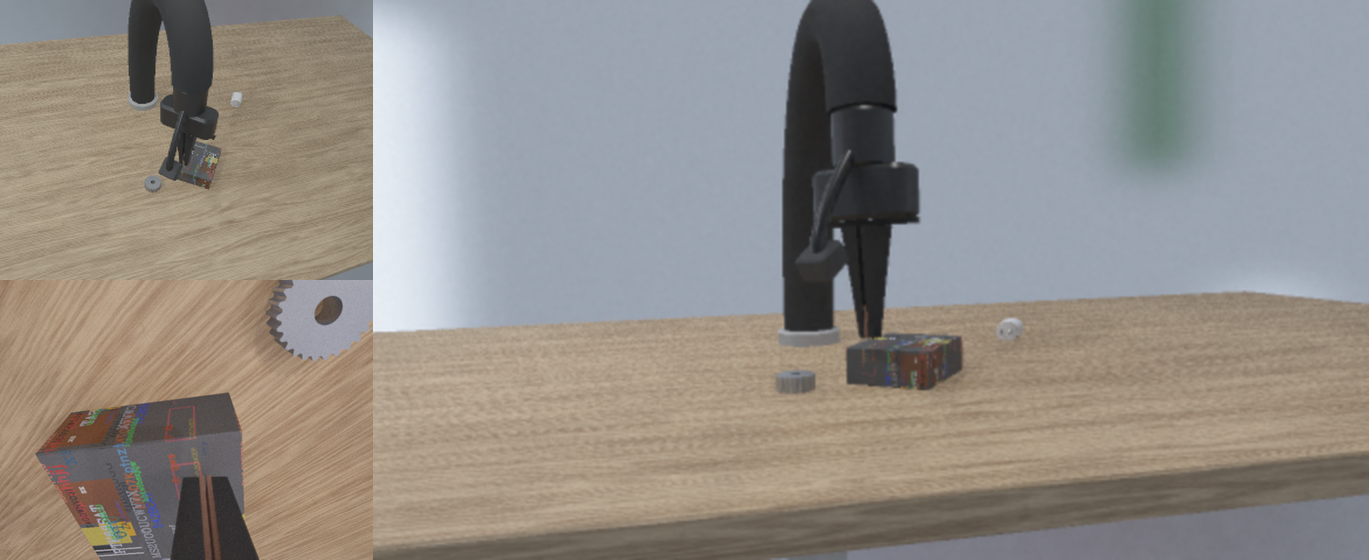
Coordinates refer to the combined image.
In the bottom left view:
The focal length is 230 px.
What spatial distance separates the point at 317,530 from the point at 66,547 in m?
0.216

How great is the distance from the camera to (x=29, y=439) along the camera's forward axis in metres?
0.146

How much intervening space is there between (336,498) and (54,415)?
199 millimetres

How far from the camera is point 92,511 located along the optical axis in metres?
0.122

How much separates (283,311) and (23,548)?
0.878 ft

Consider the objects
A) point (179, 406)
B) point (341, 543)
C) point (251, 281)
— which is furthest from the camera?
point (341, 543)

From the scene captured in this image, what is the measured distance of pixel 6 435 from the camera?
0.145 meters

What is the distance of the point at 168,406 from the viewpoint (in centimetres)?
12.3

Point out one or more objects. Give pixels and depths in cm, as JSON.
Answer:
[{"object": "gear", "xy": [332, 318], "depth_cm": 9.7}, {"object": "box", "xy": [141, 468], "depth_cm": 10.6}]

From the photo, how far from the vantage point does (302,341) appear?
0.098 m

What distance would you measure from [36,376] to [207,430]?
96 millimetres

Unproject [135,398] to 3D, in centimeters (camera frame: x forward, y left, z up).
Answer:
(13.1, 2.8, 1.2)

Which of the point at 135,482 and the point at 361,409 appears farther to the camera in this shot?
the point at 361,409

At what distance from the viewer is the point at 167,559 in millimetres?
145

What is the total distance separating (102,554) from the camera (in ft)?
0.468

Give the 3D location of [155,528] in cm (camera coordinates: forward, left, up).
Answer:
(12.9, 1.7, -6.0)

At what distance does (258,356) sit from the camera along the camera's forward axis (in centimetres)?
11.7

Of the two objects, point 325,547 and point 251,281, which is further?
point 325,547
